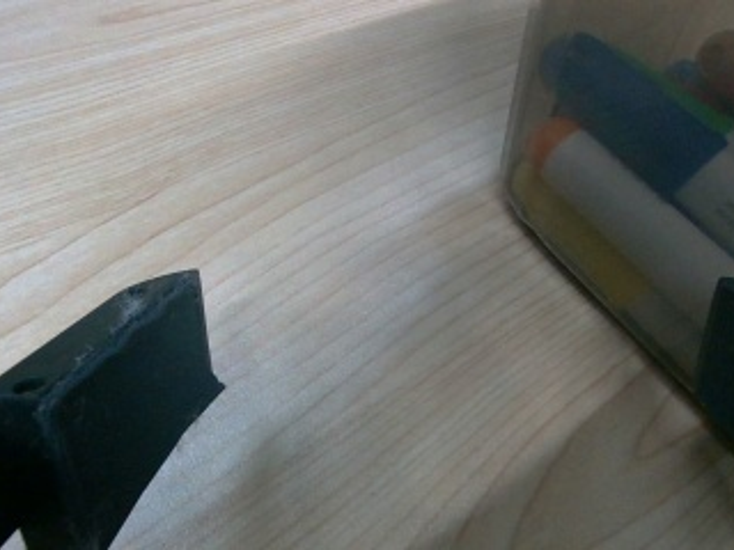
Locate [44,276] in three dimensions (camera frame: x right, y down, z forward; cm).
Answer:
(-8.3, 0.0, 13.6)

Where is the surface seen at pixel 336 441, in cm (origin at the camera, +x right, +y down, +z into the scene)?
(-0.7, 3.8, 11.5)

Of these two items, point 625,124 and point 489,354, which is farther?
point 489,354

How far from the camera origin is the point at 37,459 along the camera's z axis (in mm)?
59

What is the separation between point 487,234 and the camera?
0.147 meters

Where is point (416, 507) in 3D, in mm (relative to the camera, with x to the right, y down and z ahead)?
(11, 51, 108)

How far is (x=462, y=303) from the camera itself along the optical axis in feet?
0.442

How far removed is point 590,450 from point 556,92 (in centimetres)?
8.7

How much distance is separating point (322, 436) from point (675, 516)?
83mm

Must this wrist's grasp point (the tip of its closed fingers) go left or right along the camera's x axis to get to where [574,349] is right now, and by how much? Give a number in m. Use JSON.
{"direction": "right", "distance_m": 0.037}

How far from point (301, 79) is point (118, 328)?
135mm

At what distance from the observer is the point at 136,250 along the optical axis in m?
0.140

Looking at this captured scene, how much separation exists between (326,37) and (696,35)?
0.140 m

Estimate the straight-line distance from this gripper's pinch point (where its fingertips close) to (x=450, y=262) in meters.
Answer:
0.032

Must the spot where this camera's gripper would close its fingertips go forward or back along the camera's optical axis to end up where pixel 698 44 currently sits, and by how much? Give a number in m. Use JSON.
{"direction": "back", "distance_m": 0.026}

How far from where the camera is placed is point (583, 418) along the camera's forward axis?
0.119 metres

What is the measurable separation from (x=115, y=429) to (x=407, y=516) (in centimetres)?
6.5

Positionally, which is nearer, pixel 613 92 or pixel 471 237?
pixel 613 92

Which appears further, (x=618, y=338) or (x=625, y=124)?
(x=618, y=338)

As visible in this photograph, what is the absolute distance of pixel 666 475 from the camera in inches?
4.41

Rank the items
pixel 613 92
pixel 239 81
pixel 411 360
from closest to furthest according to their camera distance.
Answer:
pixel 613 92, pixel 411 360, pixel 239 81

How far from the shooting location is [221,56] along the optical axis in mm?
186

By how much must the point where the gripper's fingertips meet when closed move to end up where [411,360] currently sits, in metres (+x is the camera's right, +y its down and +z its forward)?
(-0.007, 0.014, 0.014)

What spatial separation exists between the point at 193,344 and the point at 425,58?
0.488 feet

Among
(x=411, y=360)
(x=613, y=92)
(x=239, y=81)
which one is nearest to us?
(x=613, y=92)

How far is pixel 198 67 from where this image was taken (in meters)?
0.182

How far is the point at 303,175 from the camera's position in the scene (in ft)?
0.513
